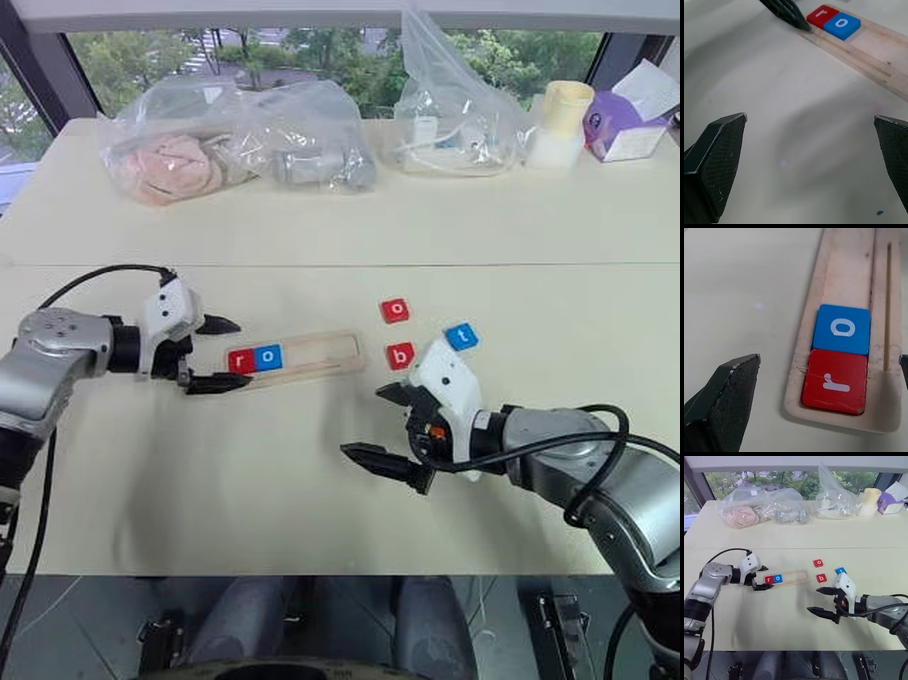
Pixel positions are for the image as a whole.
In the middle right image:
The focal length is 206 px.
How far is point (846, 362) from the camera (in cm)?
10.6
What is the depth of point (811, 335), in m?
0.119
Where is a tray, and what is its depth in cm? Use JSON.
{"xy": [853, 267], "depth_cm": 14.6}
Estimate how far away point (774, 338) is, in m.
0.119
